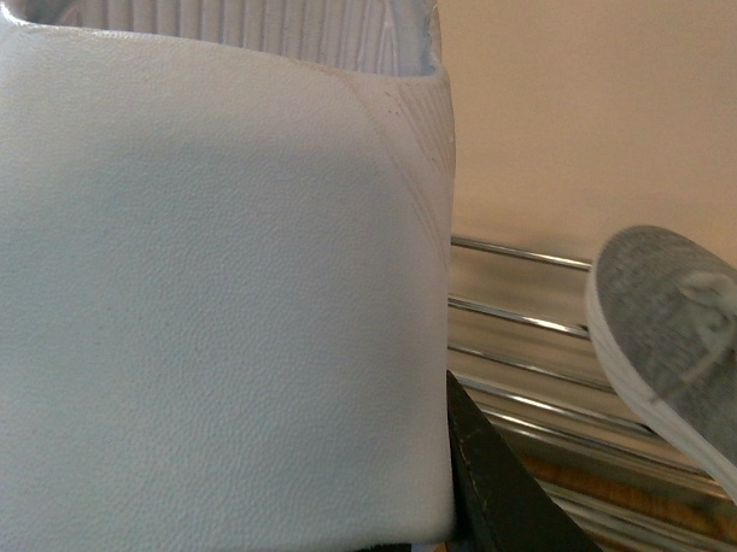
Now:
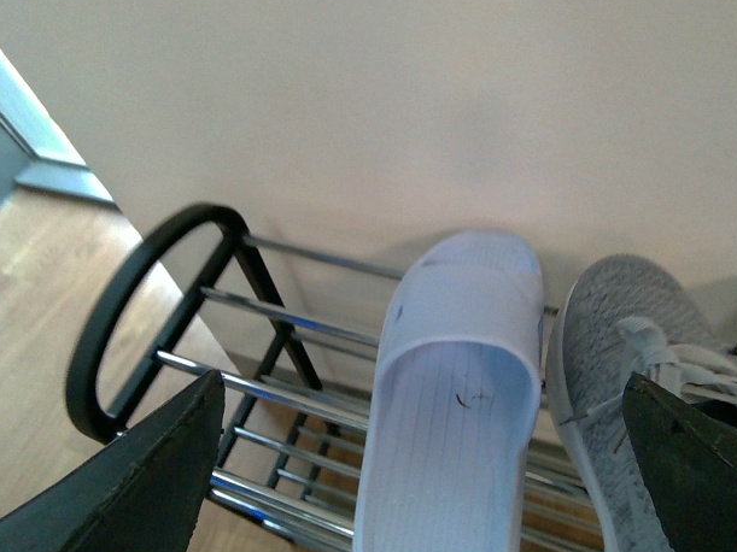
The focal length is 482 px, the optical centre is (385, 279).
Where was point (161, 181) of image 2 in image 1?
hidden
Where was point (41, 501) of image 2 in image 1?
on the gripper
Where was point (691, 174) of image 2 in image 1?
out of view
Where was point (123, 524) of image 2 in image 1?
on the gripper
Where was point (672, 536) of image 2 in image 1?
on the gripper
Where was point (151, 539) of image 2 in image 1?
on the gripper
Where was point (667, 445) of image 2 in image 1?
on the gripper
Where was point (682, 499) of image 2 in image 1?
on the gripper
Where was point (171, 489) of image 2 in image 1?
on the gripper
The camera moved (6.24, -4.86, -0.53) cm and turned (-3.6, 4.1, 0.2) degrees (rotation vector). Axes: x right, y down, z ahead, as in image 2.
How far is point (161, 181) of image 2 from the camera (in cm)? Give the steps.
In image 1: hidden, so can't triangulate
Depth by eye ≈ 44.9 cm
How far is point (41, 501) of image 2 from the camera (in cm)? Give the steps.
In image 1: it moves with the camera, so can't triangulate
Depth by eye ≈ 6.2 cm
